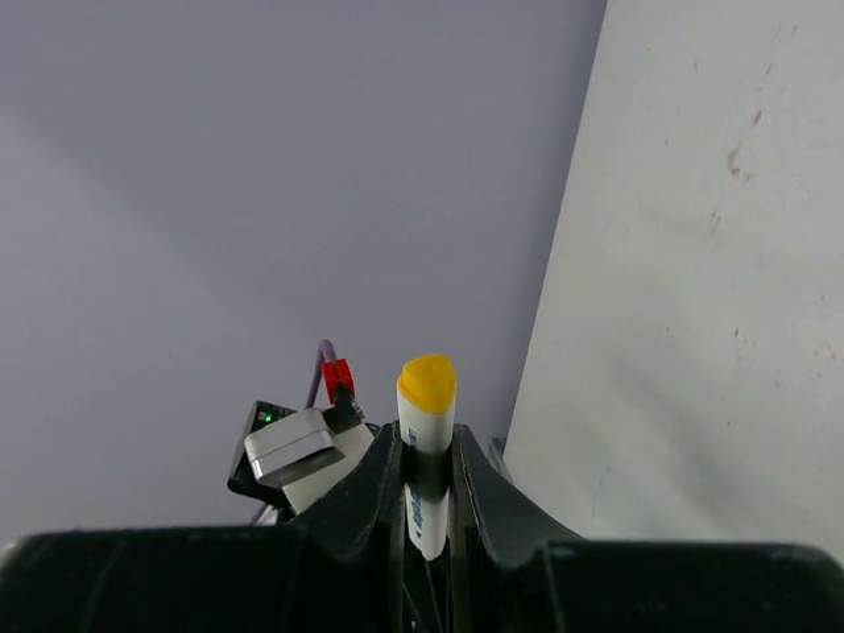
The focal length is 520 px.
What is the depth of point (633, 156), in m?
0.517
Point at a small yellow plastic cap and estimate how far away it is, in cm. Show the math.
Position in the image: (426, 383)
Endpoints: (397, 385), (455, 385)
Apparent size = 455 - 397 = 58 px
Real size ≈ 1.2 cm
Distance from the camera = focal length * real size / apparent size = 520 * 1.2 / 58 = 10.8 cm
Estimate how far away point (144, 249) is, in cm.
65.6
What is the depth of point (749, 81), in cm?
37.0
